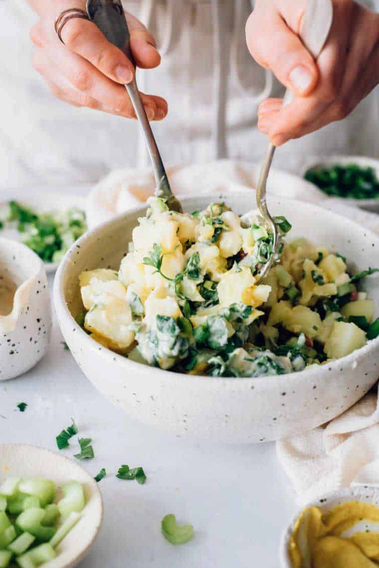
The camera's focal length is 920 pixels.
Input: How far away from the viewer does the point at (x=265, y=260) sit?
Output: The camera is 53.8 centimetres from the point at (x=265, y=260).
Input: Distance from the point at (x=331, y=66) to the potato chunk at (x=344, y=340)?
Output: My estimate is 15.8 centimetres.
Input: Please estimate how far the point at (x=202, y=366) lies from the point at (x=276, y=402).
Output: Straight line: 4.8 centimetres.
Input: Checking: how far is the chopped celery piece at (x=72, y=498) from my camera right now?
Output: Somewhere near 47.6 centimetres.
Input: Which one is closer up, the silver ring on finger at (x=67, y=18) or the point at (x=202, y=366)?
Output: The point at (x=202, y=366) is nearer the lens.
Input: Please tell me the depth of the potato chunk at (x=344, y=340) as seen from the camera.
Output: Somewhere near 54.2 centimetres.
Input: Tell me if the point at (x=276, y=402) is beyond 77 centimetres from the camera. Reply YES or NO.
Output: NO
